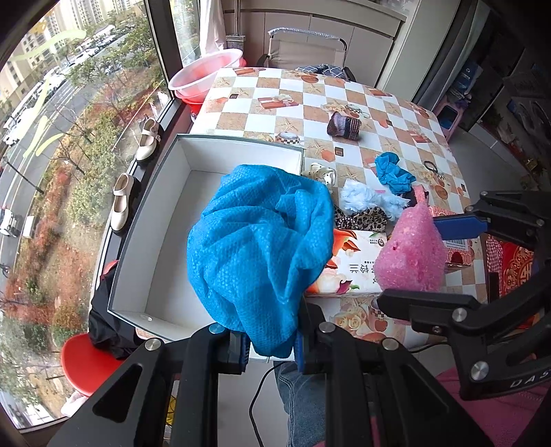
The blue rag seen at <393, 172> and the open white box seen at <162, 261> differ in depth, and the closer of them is the open white box.
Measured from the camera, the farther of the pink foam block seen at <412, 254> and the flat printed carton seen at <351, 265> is the flat printed carton.
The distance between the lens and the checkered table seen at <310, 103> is 47 cm.
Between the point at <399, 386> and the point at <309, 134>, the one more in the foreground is the point at <399, 386>.
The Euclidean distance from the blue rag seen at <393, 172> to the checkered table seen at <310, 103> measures 28 cm.
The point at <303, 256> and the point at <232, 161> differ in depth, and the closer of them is the point at <303, 256>.
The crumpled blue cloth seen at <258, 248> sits 7 cm from the camera.
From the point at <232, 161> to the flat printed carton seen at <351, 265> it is 25 cm.
